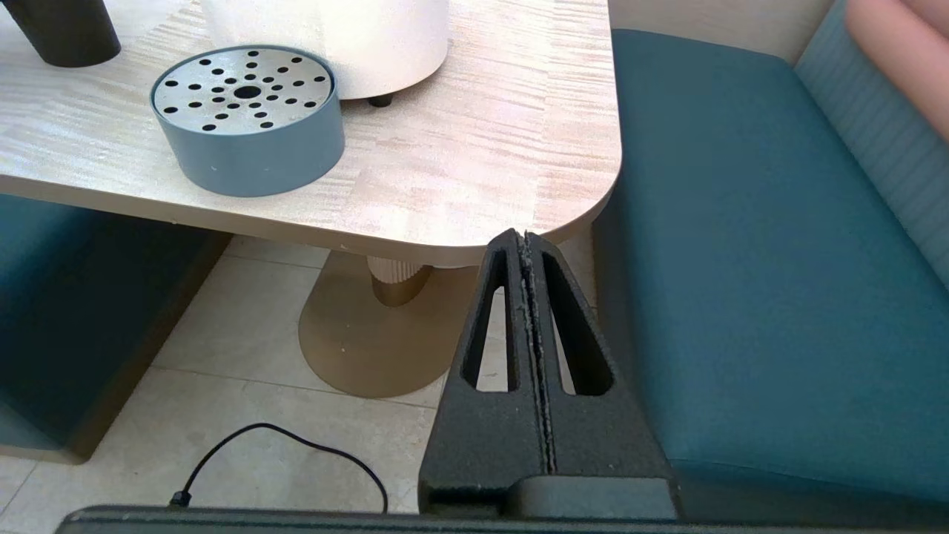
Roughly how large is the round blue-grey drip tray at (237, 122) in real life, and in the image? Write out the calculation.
Actual size ≈ 11.2 cm
Edges: (165, 135), (340, 105)
Size in pixels = √((340 − 165)² + (135 − 105)²) = 178 px
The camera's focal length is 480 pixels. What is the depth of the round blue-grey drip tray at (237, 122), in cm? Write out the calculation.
Depth = focal length × actual size ÷ size in pixels = 480 × 11.2 ÷ 178 = 30.2 cm
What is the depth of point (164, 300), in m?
1.01
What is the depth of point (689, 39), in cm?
127.6
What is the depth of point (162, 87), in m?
0.32
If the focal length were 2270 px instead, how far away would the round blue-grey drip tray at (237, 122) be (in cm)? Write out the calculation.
Depth = focal length × actual size ÷ size in pixels = 2270 × 11.2 ÷ 178 = 142.8 cm
